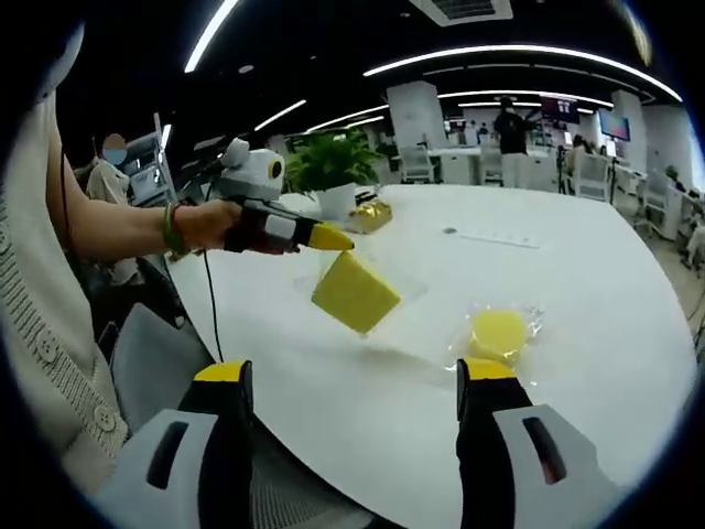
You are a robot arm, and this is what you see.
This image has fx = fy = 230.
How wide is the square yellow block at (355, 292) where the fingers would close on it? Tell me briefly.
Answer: Roughly 8.4 cm.
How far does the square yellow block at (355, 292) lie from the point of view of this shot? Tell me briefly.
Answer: Depth: 25.8 cm.
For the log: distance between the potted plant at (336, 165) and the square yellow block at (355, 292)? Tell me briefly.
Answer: Straight line: 63.9 cm.
